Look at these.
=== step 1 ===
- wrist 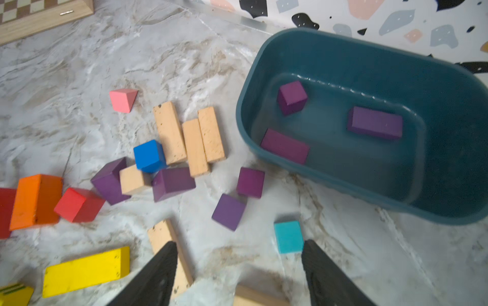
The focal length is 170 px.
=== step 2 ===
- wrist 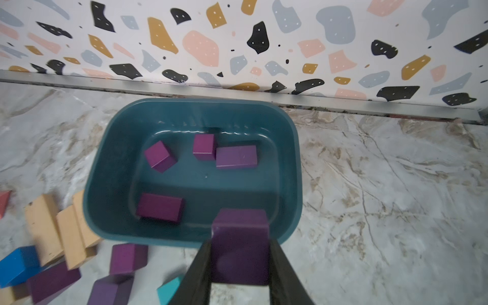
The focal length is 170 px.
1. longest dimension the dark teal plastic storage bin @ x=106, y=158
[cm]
24.4 centimetres
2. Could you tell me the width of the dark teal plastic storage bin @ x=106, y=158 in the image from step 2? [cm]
16.5 centimetres
